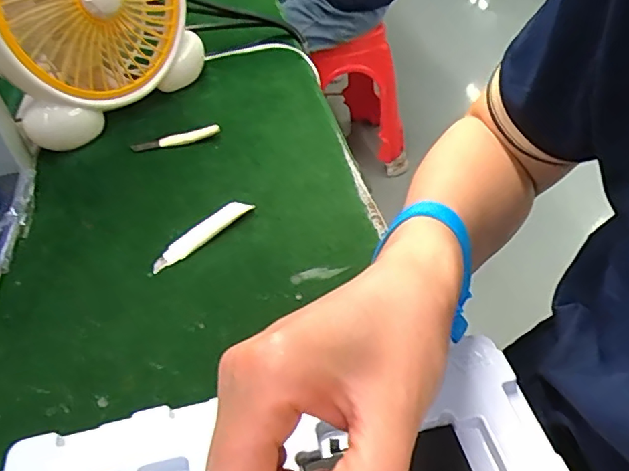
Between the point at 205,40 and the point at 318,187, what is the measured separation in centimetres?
31.6

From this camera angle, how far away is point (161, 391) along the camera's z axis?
33.1 centimetres

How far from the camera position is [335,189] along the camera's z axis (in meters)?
0.46

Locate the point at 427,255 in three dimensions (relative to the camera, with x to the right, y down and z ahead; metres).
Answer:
(0.048, 0.008, 0.229)

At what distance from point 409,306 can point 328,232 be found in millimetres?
231

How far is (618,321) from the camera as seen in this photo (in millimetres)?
294

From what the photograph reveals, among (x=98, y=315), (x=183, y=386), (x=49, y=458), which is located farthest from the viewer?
(x=98, y=315)

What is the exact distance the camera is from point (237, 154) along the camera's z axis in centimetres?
50.9

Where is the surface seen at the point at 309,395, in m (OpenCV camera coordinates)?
(-0.002, 0.050, 0.168)

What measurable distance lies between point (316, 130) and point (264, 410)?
397 mm

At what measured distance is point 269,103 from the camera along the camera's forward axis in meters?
0.58

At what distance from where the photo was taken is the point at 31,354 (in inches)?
13.79

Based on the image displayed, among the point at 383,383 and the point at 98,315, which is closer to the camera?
the point at 383,383

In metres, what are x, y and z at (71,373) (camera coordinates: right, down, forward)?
(-0.155, 0.088, 0.341)

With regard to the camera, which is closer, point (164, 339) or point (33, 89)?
point (164, 339)

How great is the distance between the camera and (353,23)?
1.35m

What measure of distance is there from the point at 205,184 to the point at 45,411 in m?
0.22

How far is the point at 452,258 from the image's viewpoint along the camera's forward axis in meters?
0.23

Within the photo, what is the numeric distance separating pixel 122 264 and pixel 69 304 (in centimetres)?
5.0

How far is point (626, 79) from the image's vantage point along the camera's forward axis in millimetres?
247

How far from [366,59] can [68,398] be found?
51.62 inches

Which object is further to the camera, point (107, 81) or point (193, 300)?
point (107, 81)

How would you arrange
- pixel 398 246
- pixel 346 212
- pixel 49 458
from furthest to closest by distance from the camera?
pixel 346 212 > pixel 49 458 > pixel 398 246
